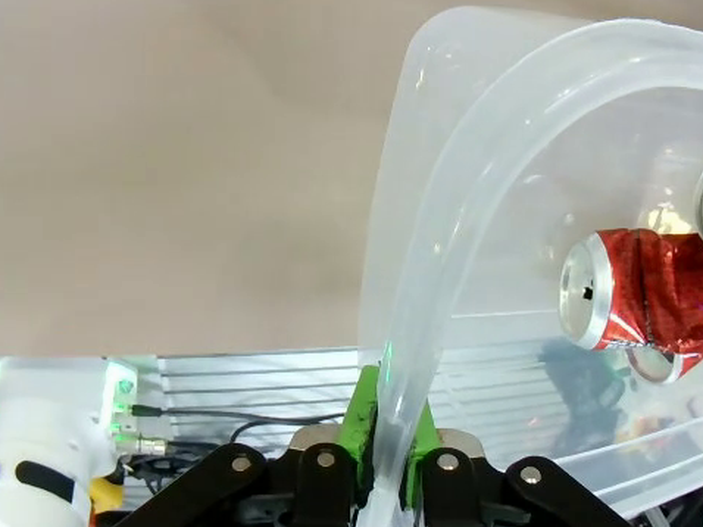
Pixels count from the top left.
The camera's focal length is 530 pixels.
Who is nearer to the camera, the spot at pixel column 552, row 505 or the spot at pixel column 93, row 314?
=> That would be the spot at pixel column 552, row 505.
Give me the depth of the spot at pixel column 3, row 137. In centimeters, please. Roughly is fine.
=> Estimated at 27 centimeters.
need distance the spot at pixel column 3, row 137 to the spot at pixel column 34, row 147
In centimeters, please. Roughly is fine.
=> I get 2 centimeters.
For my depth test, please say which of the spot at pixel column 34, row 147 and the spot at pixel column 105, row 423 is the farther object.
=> The spot at pixel column 105, row 423.
